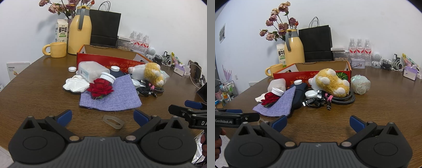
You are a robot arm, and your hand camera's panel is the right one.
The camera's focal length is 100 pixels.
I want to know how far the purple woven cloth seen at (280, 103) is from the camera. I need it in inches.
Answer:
The depth is 9.8in.
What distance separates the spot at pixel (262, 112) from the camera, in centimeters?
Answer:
It's 24.1cm away.
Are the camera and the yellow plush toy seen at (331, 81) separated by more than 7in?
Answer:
Yes.
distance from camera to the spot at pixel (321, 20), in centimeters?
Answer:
Depth: 62.5cm.
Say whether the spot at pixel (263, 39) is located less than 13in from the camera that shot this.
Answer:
No.
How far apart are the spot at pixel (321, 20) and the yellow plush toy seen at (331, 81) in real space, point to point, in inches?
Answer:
Estimated: 27.2in.
